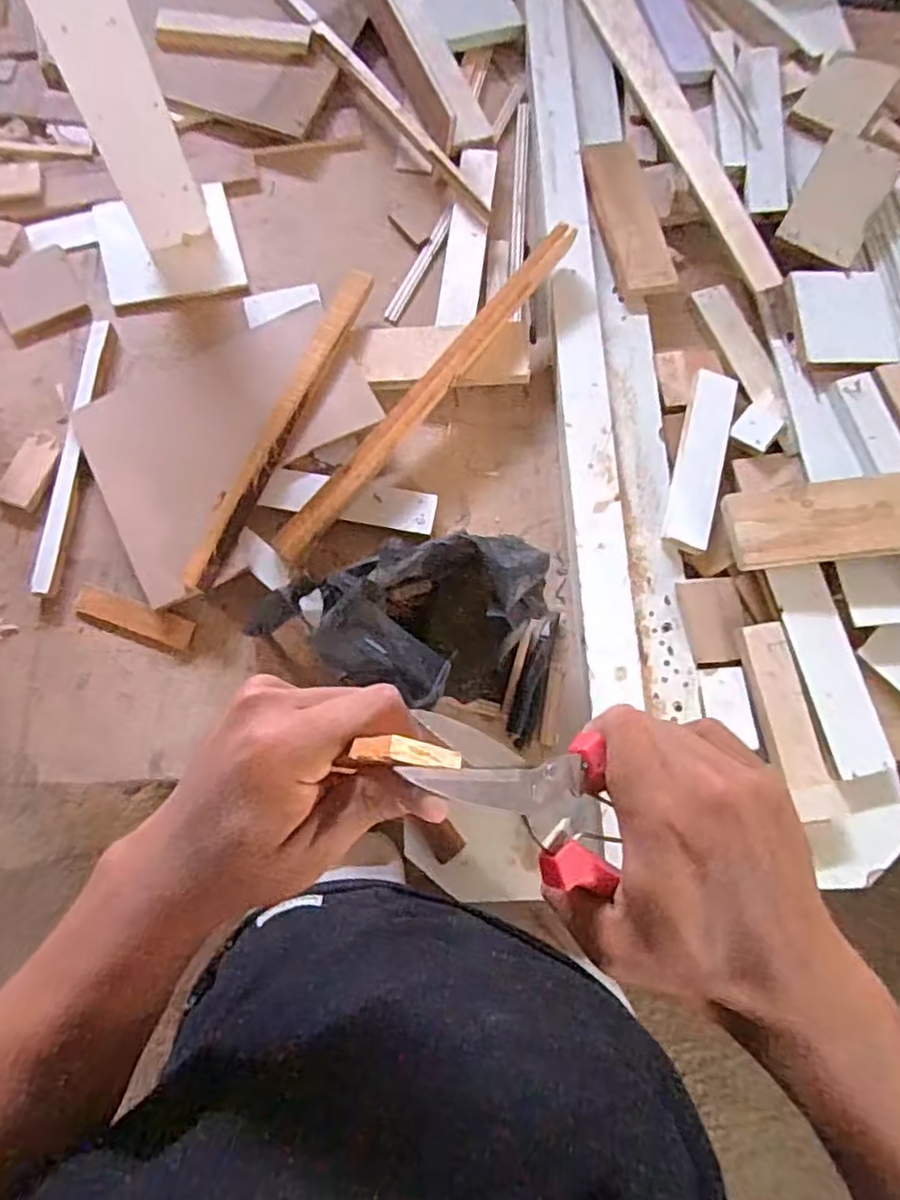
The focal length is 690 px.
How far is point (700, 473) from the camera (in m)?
0.759
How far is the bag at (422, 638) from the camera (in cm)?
61.2
